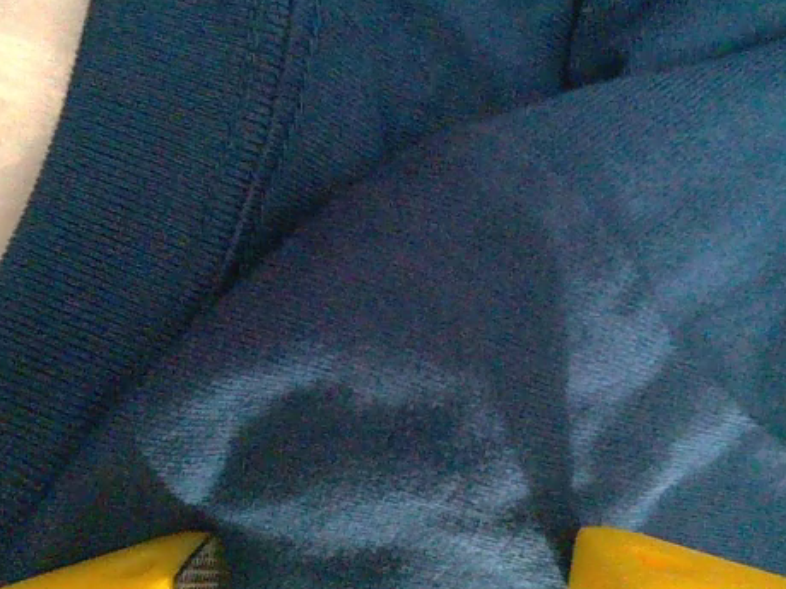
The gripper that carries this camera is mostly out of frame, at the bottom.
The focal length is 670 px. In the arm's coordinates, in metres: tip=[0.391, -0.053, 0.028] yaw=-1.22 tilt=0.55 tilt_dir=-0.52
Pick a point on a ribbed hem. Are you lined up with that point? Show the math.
Ribbed hem: pixel (204, 161)
Going straight down, the gripper lands at: (394, 563)
Offset right in the picture: about -0.022 m
Offset up in the picture: about 0.055 m
Picture right, in the arm's axes = (cos(yaw), sin(yaw)) = (cos(-1.22), sin(-1.22)) = (0.344, -0.939)
Picture up, in the arm's axes = (-sin(yaw), cos(yaw)) = (0.939, 0.344)
Move = offset right * picture right + offset up * picture up = -0.022 * (0.344, -0.939) + 0.055 * (0.939, 0.344) = (0.044, 0.040) m
Goal = tip + move = (0.391, -0.053) + (0.044, 0.040) = (0.435, -0.013) m
Distance to move = sqrt(0.044^2 + 0.040^2) = 0.059 m
Lined up (within 0.02 m)? 0.059 >= 0.02, so no
